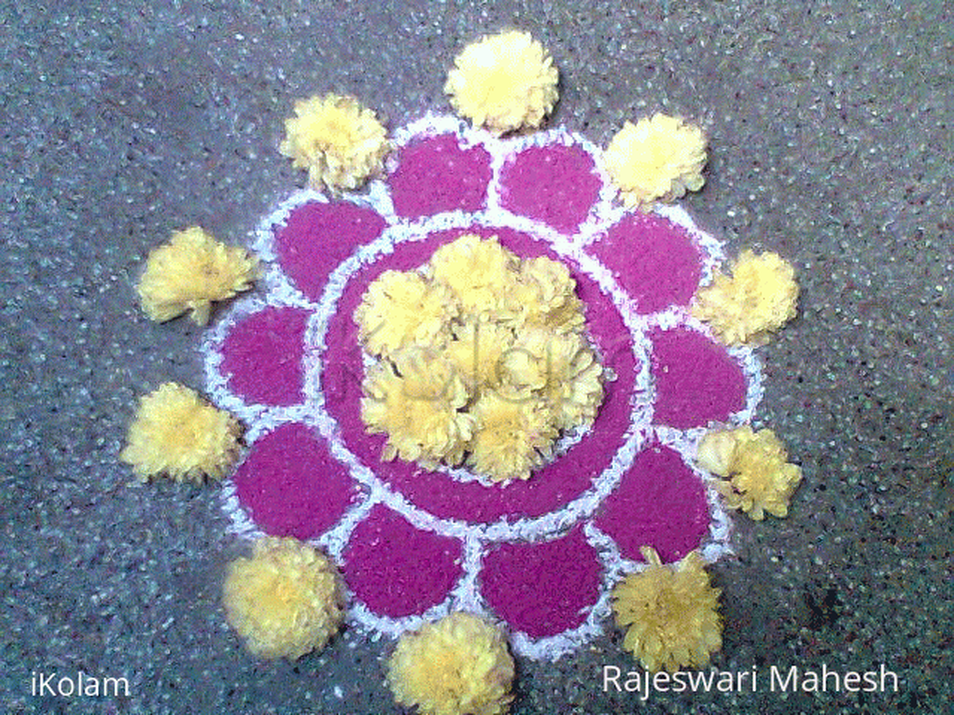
Input: the yellow flower cluster at center at [477, 359] further than 1 m from cam
A: No
B: Yes
Output: A: No
Input: the decorative floral arrangement at [488, 431] further than 0.9 m from cam
A: Yes
B: No
Output: B: No
Input: pixel [26, 216] further than 1 m from cam
A: Yes
B: No
Output: B: No
